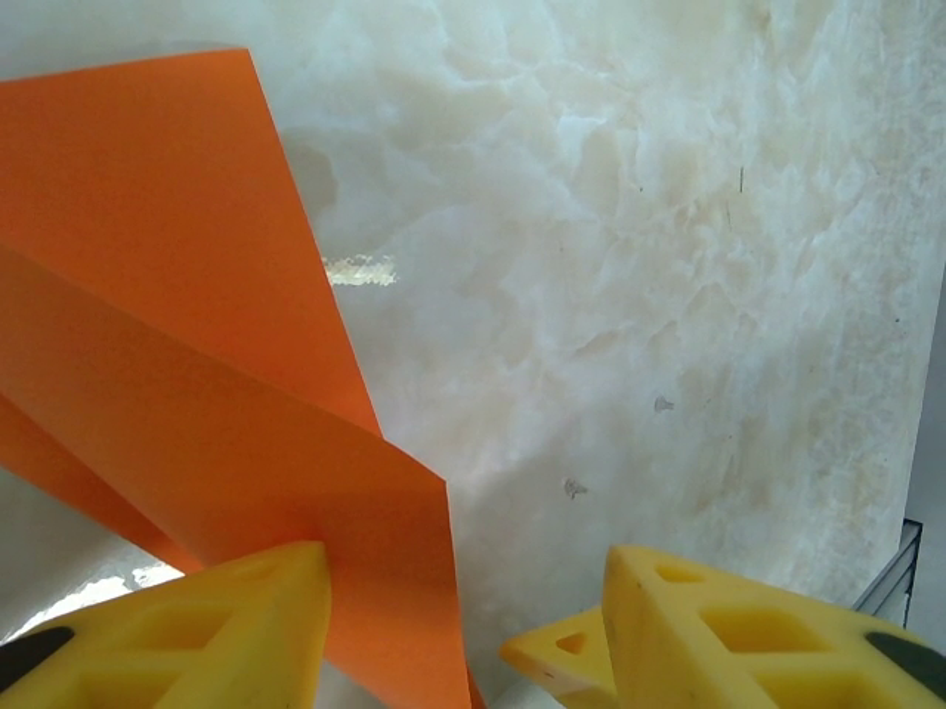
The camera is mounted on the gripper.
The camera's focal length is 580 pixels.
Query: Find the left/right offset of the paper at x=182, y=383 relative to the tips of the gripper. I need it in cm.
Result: Left by 4.3 centimeters
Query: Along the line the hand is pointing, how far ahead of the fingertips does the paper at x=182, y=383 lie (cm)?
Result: Around 0.7 centimeters
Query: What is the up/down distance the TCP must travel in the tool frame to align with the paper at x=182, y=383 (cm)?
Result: Up by 3.0 centimeters
